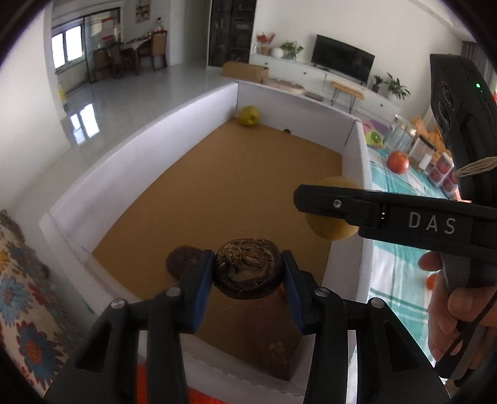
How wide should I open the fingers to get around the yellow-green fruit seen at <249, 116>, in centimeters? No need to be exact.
Approximately 5 centimeters.
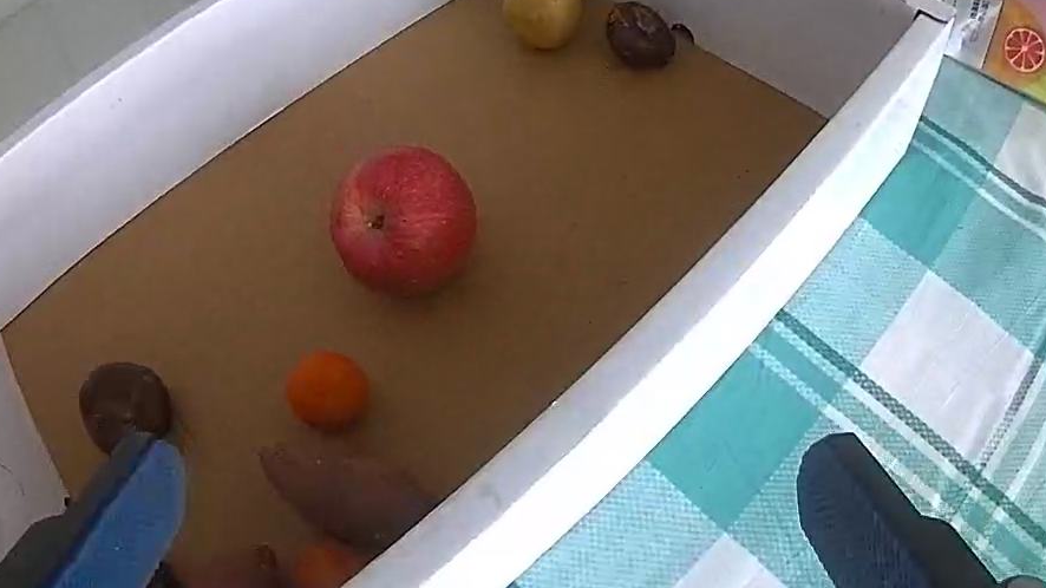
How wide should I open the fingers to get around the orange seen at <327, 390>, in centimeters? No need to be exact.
Approximately 4 centimeters.
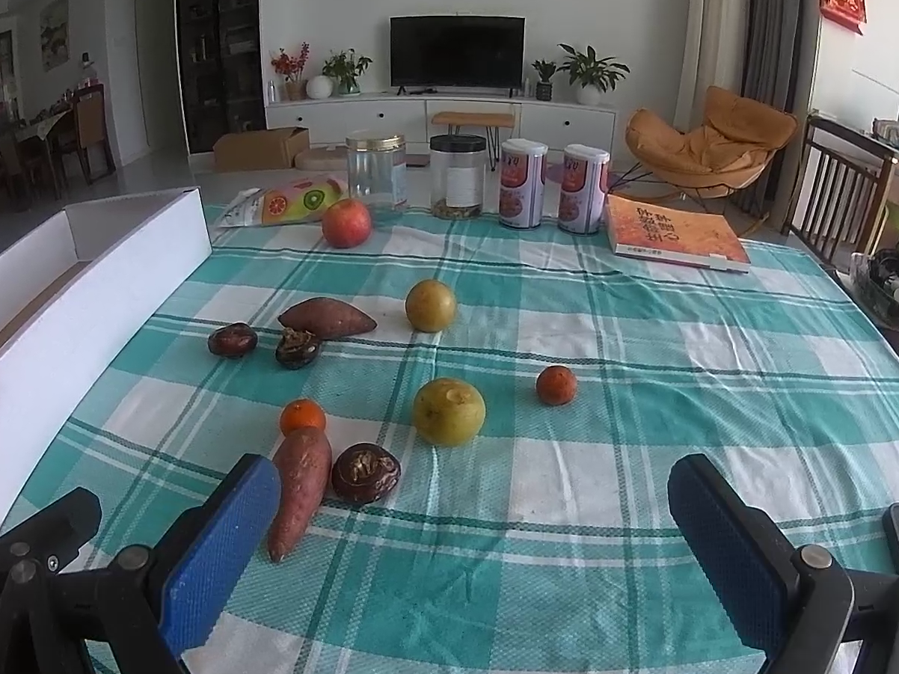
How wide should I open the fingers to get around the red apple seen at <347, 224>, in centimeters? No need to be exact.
Approximately 7 centimeters.
